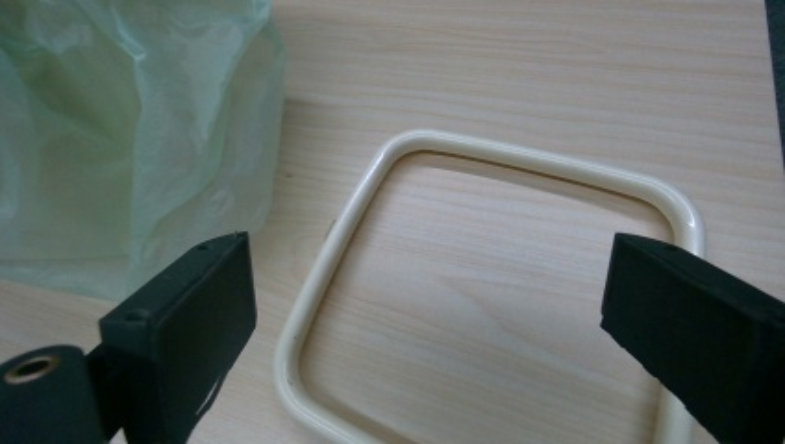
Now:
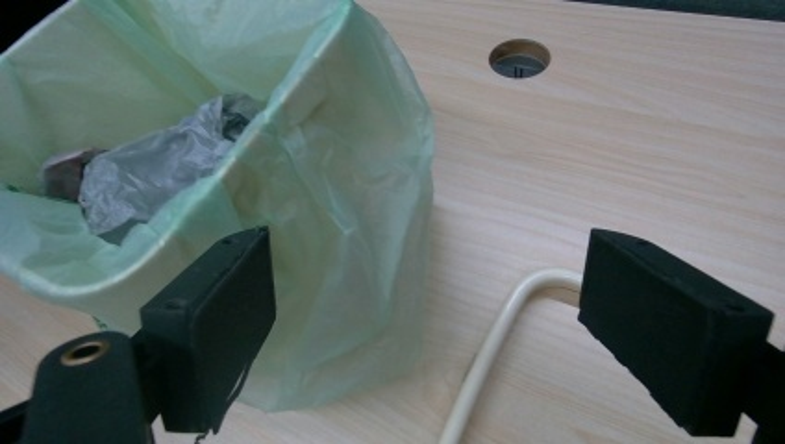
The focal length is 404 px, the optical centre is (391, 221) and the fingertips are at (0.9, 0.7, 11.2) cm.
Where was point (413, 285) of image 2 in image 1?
[252, 141]
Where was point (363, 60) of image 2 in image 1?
out of view
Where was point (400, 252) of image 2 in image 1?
[222, 98]
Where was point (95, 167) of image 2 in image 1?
out of view
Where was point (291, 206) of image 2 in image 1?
[71, 33]
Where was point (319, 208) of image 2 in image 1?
[108, 38]
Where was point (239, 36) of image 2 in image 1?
out of view
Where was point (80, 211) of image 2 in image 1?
out of view
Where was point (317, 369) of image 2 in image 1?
[157, 236]
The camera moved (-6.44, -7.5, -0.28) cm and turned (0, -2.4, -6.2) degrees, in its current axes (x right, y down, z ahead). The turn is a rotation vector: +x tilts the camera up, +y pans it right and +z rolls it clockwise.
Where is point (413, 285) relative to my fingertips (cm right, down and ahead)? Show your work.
Match in image 1: (252, 141)
Lens distortion: small
Without the rotation = (252, 141) rotated by (0, 2.4, 6.2) degrees = (280, 129)
Parallax in y = 129 - 285 = -156 px
Pixels from centre = 129 - 221 = -92 px
Depth = (focal length * move down - pixels from centre * move ahead) / parallax = (404 * (-7.5) - (-92) * (-0.28)) / (-156) = (-3030 - 25.76) / (-156) = -3055.76 / (-156) = 19.6 cm
Right of the camera = (x - centre x) * depth / focal length = (413 - 391) * 19.6 / 404 = 1.1 cm
Down from the camera = (y - centre y) * depth / focal length = (285 - 221) * 19.6 / 404 = 3.1 cm
From the fingertips = (right, down, depth) - fingertips = (1.1, 3.1, 19.6) - (0.9, 0.7, 11.2) = (0.2, 2.4, 8.4) cm
Is that point where the fingertips would close? no
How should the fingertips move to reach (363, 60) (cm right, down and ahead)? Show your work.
Match in image 1: out of view, so can't triangulate
Estimated depth: about 17.1 cm
Right of the camera = (x - centre x) * depth / focal length = (363 - 391) * 17.1 / 404 = -1.2 cm
Down from the camera = (y - centre y) * depth / focal length = (60 - 221) * 17.1 / 404 = -6.8 cm
From the fingertips = (right, down, depth) - fingertips = (-1.2, -6.8, 17.1) - (0.9, 0.7, 11.2) = (-2.1, -7.5, 5.9) cm
Is that point where the fingertips would close? no
